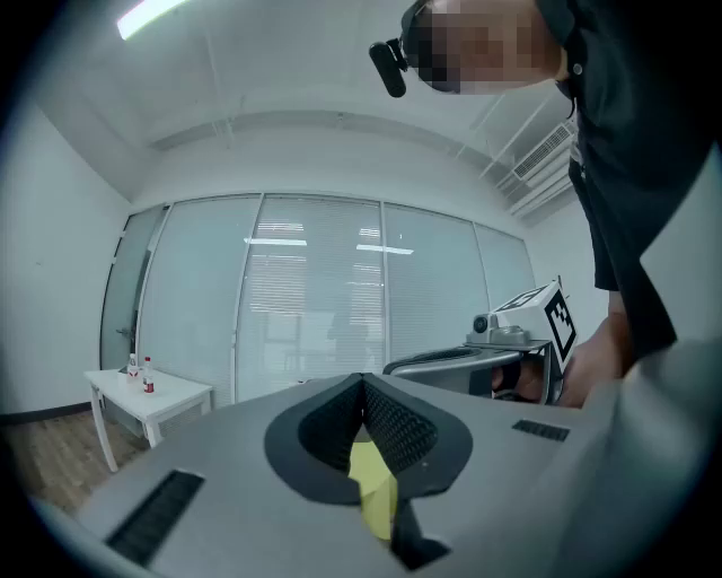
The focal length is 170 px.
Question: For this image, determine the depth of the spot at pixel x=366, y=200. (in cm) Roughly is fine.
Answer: 152cm

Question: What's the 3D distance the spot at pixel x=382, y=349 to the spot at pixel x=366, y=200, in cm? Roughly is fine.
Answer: 134cm

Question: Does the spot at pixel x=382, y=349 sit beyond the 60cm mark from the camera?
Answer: yes

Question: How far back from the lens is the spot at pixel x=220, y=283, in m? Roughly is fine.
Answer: 1.11m

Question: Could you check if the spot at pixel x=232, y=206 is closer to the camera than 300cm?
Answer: yes

